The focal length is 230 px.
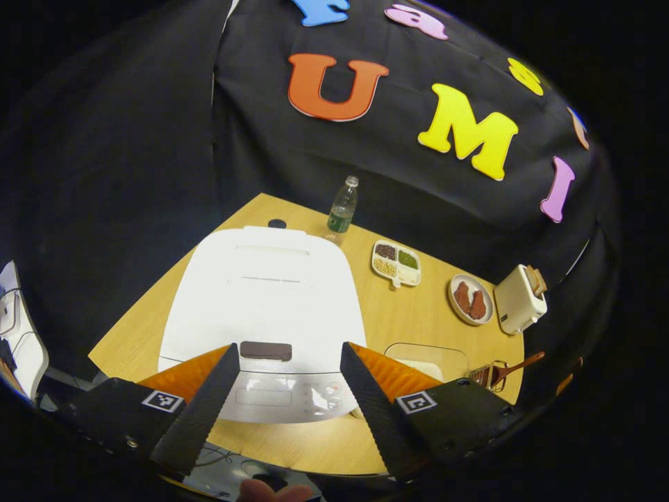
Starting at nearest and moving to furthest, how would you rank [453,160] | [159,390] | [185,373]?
[159,390]
[185,373]
[453,160]

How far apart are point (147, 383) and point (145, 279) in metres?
0.882

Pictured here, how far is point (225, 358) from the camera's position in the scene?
0.366ft

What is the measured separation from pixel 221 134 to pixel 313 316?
801 millimetres

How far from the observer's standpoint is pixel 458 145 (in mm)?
571

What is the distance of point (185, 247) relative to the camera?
0.772 meters

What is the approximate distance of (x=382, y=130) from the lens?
59.7 cm

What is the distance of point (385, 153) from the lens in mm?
646

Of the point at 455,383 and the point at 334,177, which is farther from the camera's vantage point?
the point at 334,177

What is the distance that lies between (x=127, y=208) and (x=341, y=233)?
685 millimetres

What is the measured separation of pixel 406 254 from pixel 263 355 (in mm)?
558

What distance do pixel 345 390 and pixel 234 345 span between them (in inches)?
4.18

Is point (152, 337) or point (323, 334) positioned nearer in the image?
point (323, 334)

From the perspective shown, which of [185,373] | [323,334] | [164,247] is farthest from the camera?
[164,247]

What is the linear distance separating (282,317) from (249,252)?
108mm

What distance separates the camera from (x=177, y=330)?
0.510 ft

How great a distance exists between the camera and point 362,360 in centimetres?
12.3

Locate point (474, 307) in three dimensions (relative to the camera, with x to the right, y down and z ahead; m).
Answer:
(0.403, 0.175, 0.521)

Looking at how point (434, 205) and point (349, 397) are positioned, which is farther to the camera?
point (434, 205)

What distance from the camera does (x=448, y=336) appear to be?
1.468 ft

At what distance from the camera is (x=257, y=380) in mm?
144

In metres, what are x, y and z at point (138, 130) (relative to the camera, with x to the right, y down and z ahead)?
(-0.546, -0.415, 0.359)

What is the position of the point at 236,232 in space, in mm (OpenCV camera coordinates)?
(-137, -30, 290)
